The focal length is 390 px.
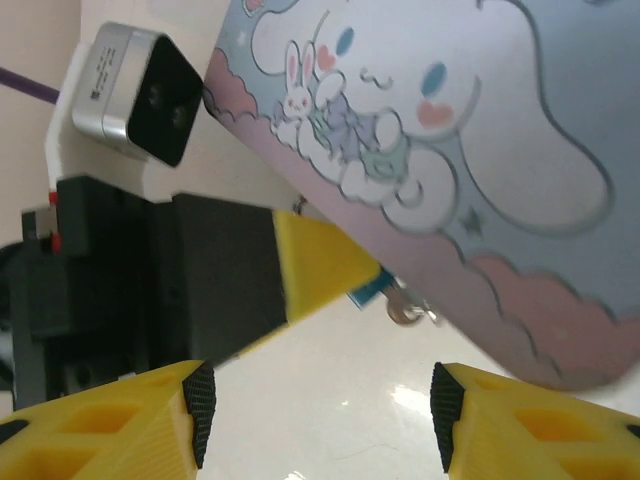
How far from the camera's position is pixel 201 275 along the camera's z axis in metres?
0.124

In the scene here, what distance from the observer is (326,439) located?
22.8 cm

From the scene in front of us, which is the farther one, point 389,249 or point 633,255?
point 389,249

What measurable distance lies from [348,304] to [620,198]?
15.7 cm

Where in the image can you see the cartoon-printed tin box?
[480,150]

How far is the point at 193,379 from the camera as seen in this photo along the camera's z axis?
0.269ft

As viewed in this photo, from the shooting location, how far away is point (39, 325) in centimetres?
10.2

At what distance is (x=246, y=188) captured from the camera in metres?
0.282

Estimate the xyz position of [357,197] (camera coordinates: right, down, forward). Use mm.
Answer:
(12, -13, 116)

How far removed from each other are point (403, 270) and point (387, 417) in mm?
124

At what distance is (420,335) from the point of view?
186 millimetres

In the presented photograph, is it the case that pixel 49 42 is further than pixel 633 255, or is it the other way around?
pixel 49 42

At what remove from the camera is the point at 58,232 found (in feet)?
0.358

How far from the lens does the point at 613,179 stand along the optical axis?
2.80 inches

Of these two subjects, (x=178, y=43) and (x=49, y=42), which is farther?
(x=49, y=42)

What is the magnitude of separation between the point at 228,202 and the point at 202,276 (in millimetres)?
25

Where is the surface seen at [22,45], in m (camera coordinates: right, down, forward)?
(-0.444, -0.293, 0.586)

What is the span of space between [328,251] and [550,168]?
2.69 inches
